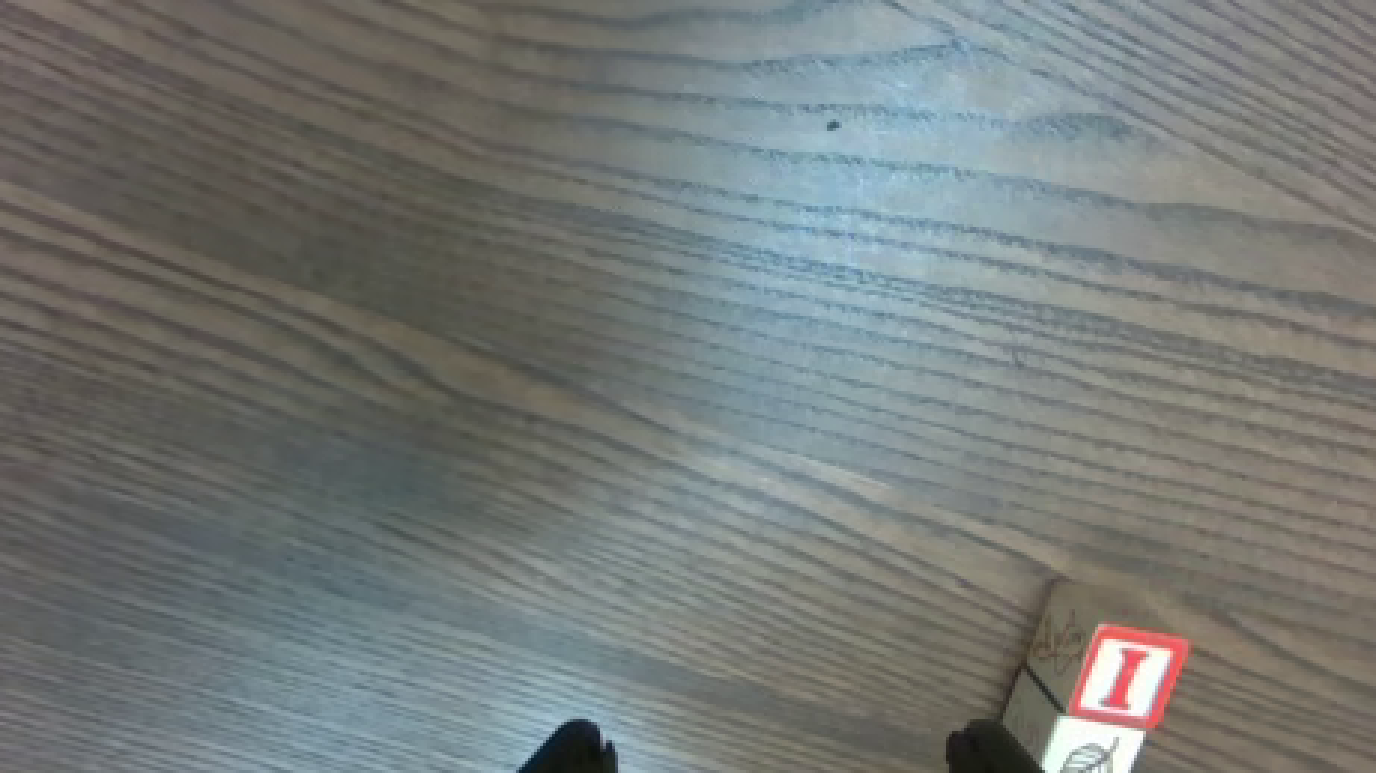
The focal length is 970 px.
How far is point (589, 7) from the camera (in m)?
0.239
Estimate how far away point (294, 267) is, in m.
0.246
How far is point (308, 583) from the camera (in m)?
0.268
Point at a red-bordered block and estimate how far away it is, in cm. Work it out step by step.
Pixel: (1132, 667)
Edges: (1112, 724), (1146, 631)
Apparent size = sqrt((1146 - 1112)^2 + (724 - 631)^2) = 99 px
True size: about 2.9 cm
Depth = focal length * true size / apparent size = 970 * 2.9 / 99 = 28.4 cm
